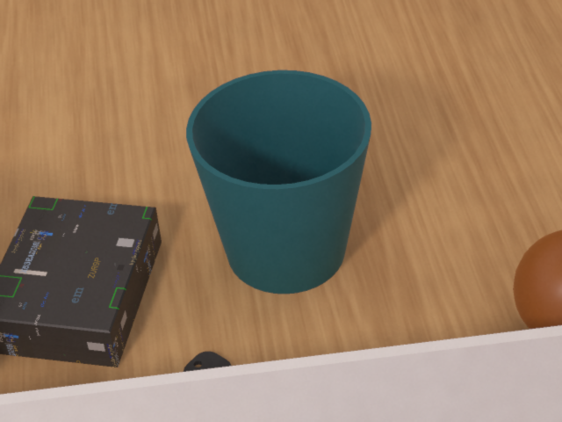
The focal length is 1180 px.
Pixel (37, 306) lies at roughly 56 centimeters from the camera.
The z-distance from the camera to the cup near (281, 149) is 62 centimeters.
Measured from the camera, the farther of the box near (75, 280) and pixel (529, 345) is the box near (75, 280).
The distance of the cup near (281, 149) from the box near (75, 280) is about 13 centimeters.
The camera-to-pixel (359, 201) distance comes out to 64 centimeters.
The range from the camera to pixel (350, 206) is 57 centimeters.
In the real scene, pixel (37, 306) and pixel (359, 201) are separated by 19 centimeters, point to point.
